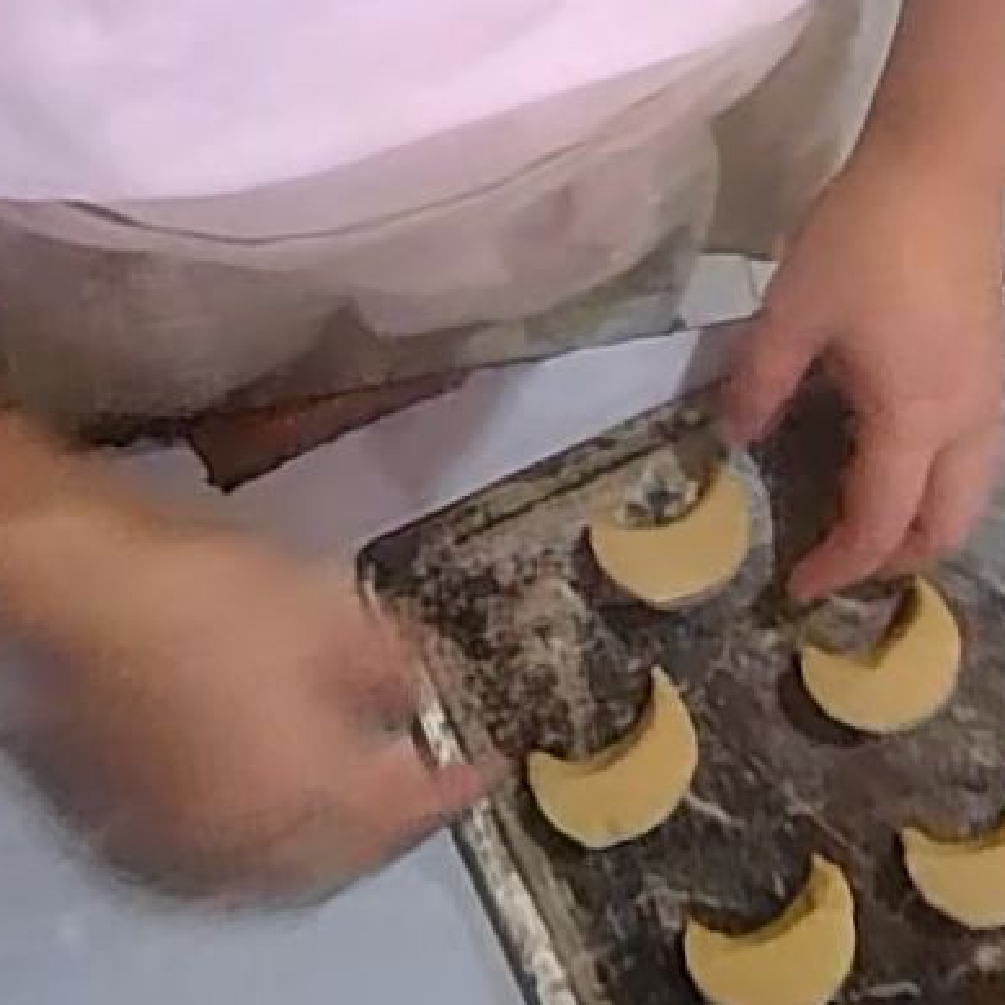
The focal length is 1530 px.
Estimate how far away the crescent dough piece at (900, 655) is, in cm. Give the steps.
Opposite edges: (817, 708), (957, 620)
Real size ≈ 6.0 cm
Apparent size = sqrt((957 - 817)^2 + (708 - 620)^2) = 165 px
Distance = focal length * real size / apparent size = 1530 * 6.0 / 165 = 55.6 cm
